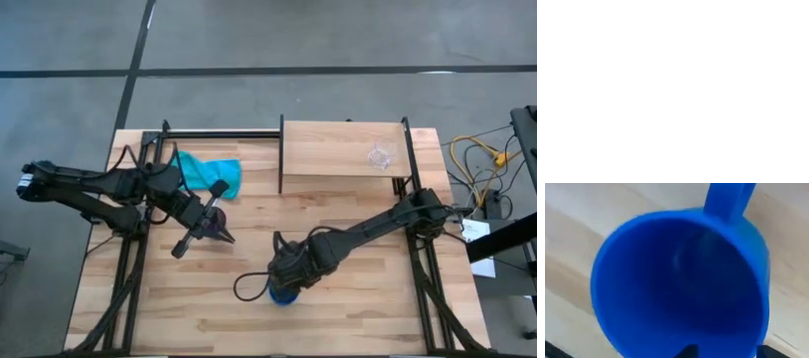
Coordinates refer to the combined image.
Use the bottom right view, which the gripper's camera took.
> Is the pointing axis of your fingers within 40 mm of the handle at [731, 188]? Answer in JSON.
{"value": false}
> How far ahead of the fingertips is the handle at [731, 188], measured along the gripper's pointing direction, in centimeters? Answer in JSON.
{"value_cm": 2.7}
